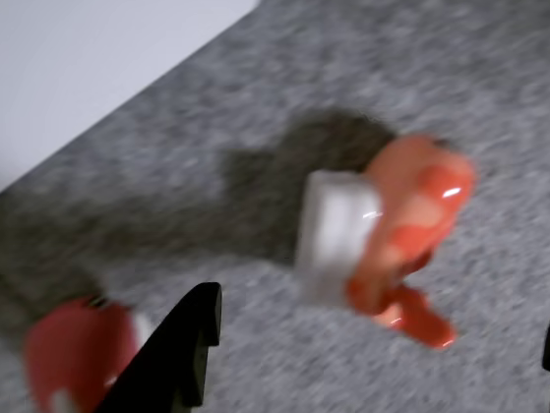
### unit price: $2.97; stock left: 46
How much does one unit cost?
$2.97

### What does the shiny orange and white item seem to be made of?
Glossy plastic, it seems

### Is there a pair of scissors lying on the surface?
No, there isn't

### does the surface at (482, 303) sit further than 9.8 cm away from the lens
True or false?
True

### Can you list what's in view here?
An orange and white sushi-like toy, a red rounded object, a white flat-looking object, black gripper fingers, a speckled grey surface

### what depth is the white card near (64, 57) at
9.4 cm

